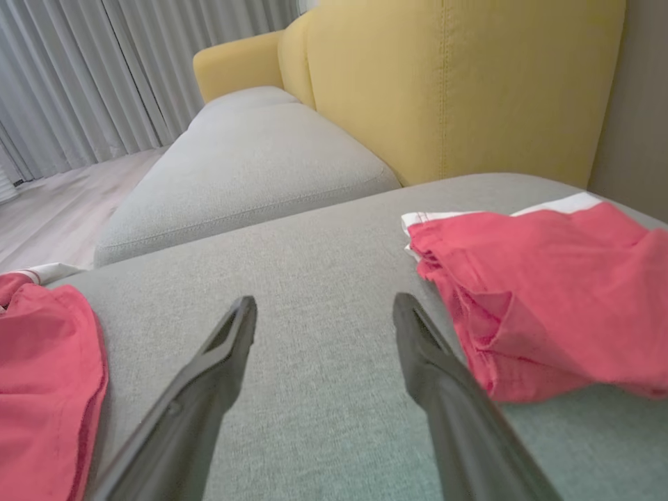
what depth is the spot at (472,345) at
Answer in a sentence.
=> In this image, the depth of the spot at (472,345) is roughly 6.8in.
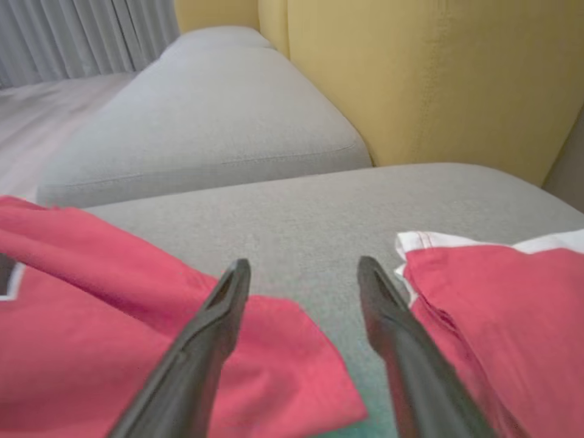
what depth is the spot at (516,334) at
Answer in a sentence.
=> In this image, the depth of the spot at (516,334) is roughly 4.6in.
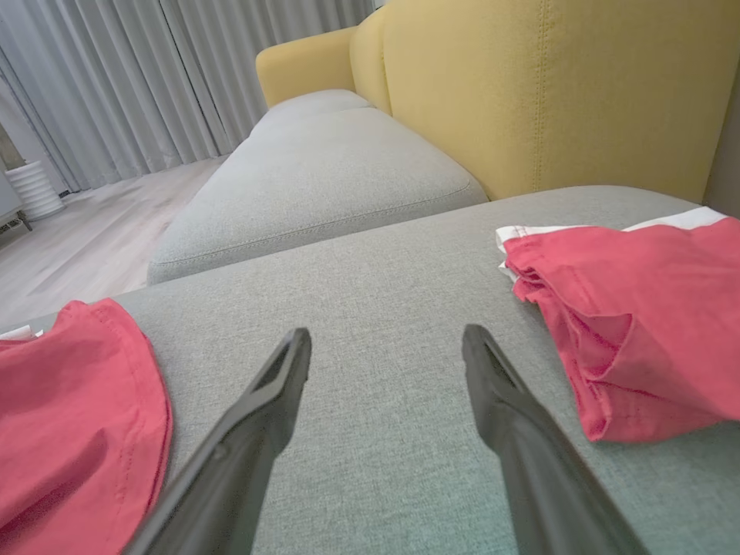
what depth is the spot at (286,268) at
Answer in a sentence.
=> In this image, the depth of the spot at (286,268) is roughly 13.9in.
